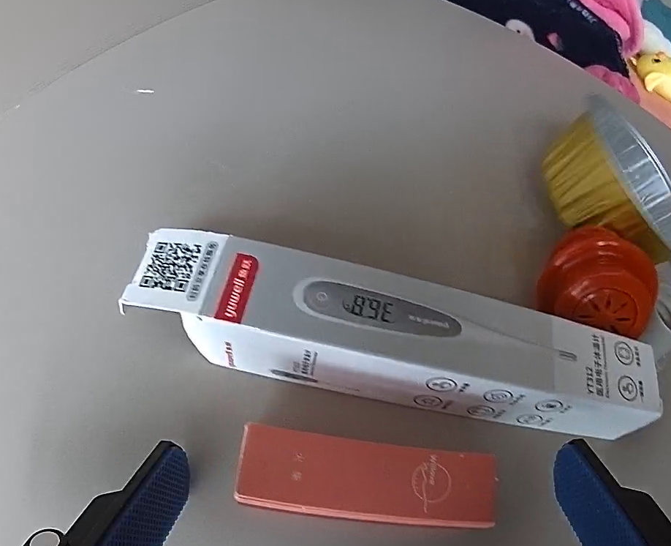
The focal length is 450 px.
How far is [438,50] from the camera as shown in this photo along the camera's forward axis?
0.266 meters

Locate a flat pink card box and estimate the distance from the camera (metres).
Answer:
(367, 478), 0.098 metres

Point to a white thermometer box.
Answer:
(395, 337)

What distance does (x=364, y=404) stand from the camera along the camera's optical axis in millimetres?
127

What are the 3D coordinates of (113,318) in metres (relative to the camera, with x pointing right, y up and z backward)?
(-0.072, -0.012, -0.133)

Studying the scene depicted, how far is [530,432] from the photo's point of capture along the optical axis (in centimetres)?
12.8

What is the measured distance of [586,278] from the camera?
12.4cm

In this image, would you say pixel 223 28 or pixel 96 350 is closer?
pixel 96 350

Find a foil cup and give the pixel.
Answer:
[627,177]

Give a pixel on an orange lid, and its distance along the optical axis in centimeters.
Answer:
(596, 282), 12.3 centimeters

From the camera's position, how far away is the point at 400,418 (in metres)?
0.126

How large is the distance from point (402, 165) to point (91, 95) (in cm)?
16.4

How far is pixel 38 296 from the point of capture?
0.133 m

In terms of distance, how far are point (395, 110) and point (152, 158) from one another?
0.387ft

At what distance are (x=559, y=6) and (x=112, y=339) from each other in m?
0.508

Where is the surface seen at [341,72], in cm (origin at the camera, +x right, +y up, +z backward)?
(0.2, 10.9, -22.9)

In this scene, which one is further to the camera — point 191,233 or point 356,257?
point 356,257

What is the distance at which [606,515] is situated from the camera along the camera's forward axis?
71 millimetres

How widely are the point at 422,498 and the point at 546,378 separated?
0.047 metres

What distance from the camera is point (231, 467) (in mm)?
112

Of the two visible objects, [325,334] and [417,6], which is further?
[417,6]

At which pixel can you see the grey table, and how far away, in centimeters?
(80, 231), 15.0 centimeters
